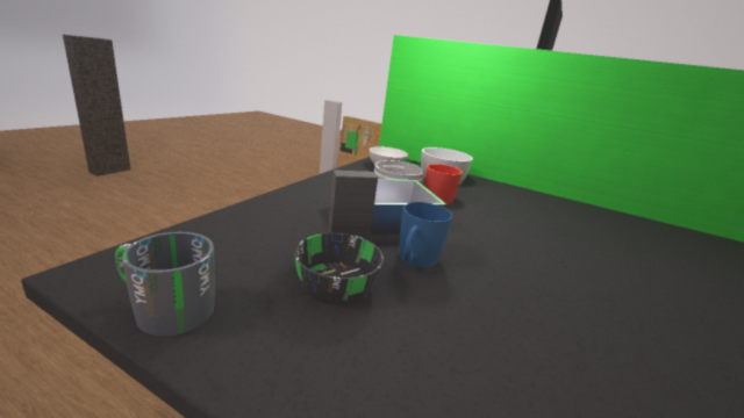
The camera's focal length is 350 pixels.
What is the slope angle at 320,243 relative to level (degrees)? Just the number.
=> 81
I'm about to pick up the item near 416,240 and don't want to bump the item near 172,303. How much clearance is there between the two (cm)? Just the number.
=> 25.3
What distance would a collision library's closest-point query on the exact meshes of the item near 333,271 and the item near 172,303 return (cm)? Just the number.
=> 9.5
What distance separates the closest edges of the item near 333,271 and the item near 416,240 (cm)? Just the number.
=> 4.0
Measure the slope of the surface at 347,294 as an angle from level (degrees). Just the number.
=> 75
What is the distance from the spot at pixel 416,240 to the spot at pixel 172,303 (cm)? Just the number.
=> 32.9
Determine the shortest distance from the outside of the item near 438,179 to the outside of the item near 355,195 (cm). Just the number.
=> 27.8
